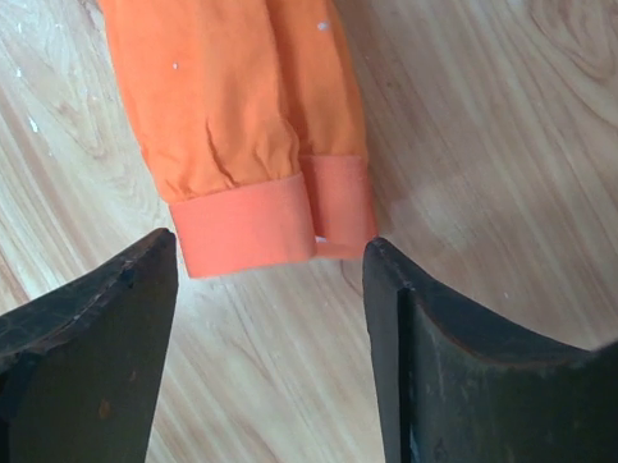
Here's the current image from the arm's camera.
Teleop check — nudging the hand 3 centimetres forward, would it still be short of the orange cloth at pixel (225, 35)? Yep.
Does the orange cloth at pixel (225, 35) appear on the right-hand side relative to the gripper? Nope.
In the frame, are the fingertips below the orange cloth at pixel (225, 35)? Yep.
